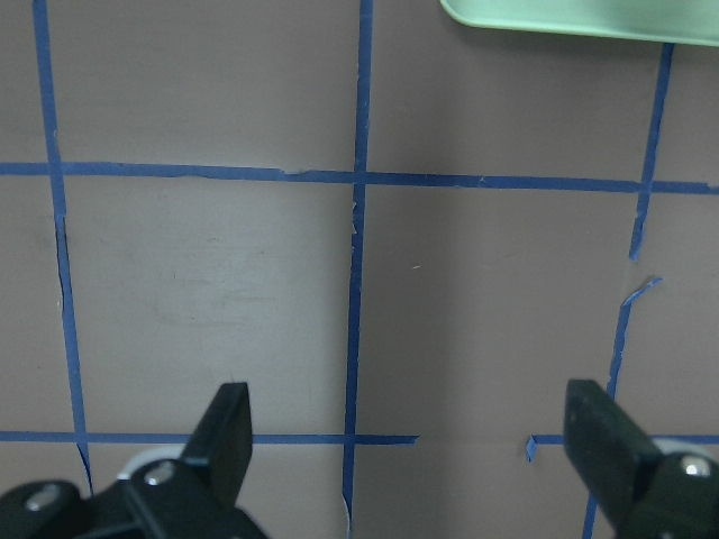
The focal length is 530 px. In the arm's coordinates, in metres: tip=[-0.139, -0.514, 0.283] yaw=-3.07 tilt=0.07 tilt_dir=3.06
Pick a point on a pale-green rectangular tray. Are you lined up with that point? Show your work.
Pale-green rectangular tray: at (672, 21)
Where the gripper would land: (366, 241)
Error right in the image ≈ 0.242 m
Error up in the image ≈ 0.166 m
Image right, in the arm's axes = (cos(yaw), sin(yaw)) = (cos(-3.07), sin(-3.07)) = (-0.997, -0.072)
Image up, in the arm's axes = (-sin(yaw), cos(yaw)) = (0.072, -0.997)
Move = error right × image right + error up × image up = 0.242 × (-0.997, -0.072) + 0.166 × (0.072, -0.997) = (-0.229, -0.183) m
Target = tip + move = (-0.139, -0.514) + (-0.229, -0.183) = (-0.368, -0.697) m
Distance to move = √((-0.229)² + (-0.183)²) = 0.293 m
Lined up (within 0.02 m)? 0.293 ≥ 0.02, so no
